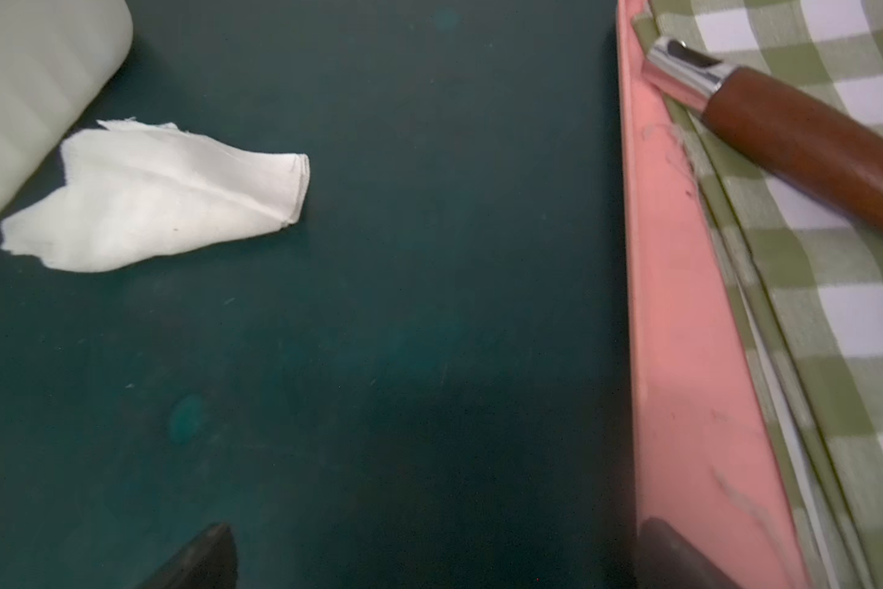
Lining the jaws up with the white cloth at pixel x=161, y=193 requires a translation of 11 cm to the left and 5 cm up.
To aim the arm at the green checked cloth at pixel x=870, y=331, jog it 16 cm to the right and 2 cm up.
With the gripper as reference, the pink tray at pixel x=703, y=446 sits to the right.
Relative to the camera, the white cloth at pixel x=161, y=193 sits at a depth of 16 cm.
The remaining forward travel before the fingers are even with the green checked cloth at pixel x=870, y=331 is 7 cm.
